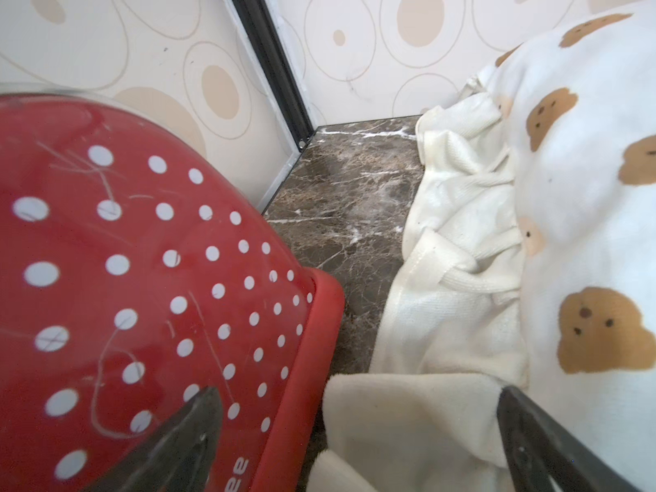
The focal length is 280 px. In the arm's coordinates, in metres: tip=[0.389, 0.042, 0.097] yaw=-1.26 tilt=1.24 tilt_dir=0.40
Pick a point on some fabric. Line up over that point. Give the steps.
Fabric: pixel (621, 140)
Going straight down, the gripper lands at: (398, 448)
Gap right in the picture ≈ 0.126 m
Gap up in the picture ≈ 0.090 m
Picture right, in the arm's axes = (cos(yaw), sin(yaw)) = (cos(-1.26), sin(-1.26)) = (0.306, -0.952)
Picture up, in the arm's axes = (-sin(yaw), cos(yaw)) = (0.952, 0.306)
Move = gap right × picture right + gap up × picture up = 0.126 × (0.306, -0.952) + 0.090 × (0.952, 0.306) = (0.124, -0.092) m
Goal = tip + move = (0.389, 0.042) + (0.124, -0.092) = (0.513, -0.050) m
Length of the move = √(0.124² + (-0.092)²) = 0.154 m
Already lined up (within 0.02 m)? 0.154 ≥ 0.02, so no
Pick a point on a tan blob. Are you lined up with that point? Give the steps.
Tan blob: pixel (418, 23)
Going straight down, the gripper lands at: (398, 448)
Gap right in the picture ≈ 0.078 m
Gap up in the picture ≈ 0.398 m
Picture right, in the arm's axes = (cos(yaw), sin(yaw)) = (cos(-1.26), sin(-1.26)) = (0.306, -0.952)
Picture up, in the arm's axes = (-sin(yaw), cos(yaw)) = (0.952, 0.306)
Move = gap right × picture right + gap up × picture up = 0.078 × (0.306, -0.952) + 0.398 × (0.952, 0.306) = (0.403, 0.048) m
Goal = tip + move = (0.389, 0.042) + (0.403, 0.048) = (0.792, 0.090) m
Length of the move = √(0.403² + 0.048²) = 0.406 m
Lined up (within 0.02 m)? 0.406 ≥ 0.02, so no
